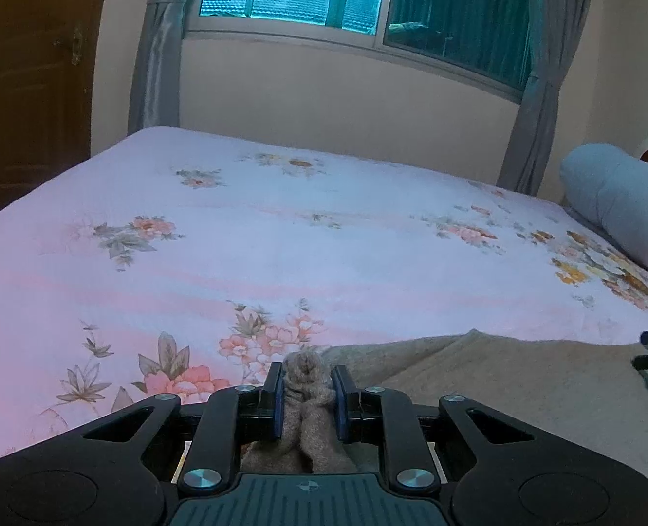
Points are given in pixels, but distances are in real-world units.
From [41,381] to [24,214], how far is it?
1.048ft

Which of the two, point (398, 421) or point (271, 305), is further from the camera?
point (271, 305)

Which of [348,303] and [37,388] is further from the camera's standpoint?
[348,303]

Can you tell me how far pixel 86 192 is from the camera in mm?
464

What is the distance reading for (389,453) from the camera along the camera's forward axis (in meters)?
0.07

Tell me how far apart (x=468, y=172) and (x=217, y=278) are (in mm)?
1581

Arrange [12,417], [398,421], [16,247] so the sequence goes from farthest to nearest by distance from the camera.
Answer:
[16,247], [12,417], [398,421]

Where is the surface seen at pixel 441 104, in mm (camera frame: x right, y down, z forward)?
(527, -713, 1479)

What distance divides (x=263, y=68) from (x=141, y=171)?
984 millimetres

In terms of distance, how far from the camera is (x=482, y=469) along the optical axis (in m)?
0.06

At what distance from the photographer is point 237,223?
0.46 metres

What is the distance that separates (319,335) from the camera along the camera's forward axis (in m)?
0.29

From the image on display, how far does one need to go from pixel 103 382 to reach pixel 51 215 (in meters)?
0.31

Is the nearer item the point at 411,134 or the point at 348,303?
the point at 348,303

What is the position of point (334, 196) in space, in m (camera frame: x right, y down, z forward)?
(0.019, -0.115, 0.631)

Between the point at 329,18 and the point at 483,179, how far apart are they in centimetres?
104.1

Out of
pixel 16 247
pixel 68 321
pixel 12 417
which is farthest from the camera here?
pixel 16 247

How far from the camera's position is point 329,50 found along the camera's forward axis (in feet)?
4.39

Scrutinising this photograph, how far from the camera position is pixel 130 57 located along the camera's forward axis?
1.19m

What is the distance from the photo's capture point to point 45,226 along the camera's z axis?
0.35 m

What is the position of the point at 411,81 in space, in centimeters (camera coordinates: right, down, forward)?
(38.1, -79.4, 142.5)

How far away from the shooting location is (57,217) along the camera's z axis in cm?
37.9

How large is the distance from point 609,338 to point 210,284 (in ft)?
1.58
